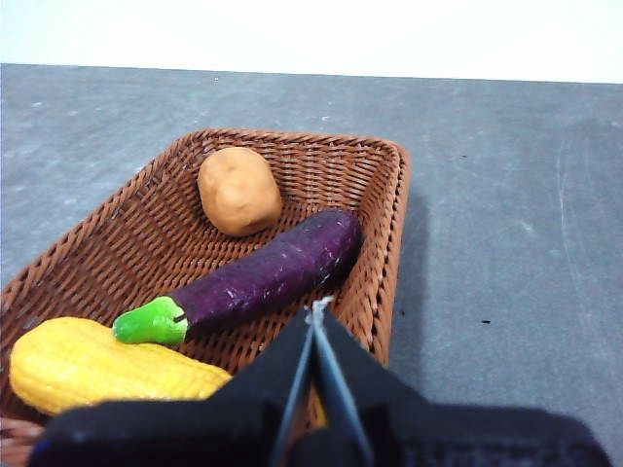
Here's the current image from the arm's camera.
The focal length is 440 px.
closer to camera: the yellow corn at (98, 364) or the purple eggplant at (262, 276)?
yellow corn
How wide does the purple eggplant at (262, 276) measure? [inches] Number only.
1.3
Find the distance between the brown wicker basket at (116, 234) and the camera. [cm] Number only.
28.2
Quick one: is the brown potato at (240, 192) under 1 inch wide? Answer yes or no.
No
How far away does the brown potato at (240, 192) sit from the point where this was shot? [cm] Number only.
29.9
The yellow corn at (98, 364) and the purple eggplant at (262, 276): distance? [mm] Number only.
89
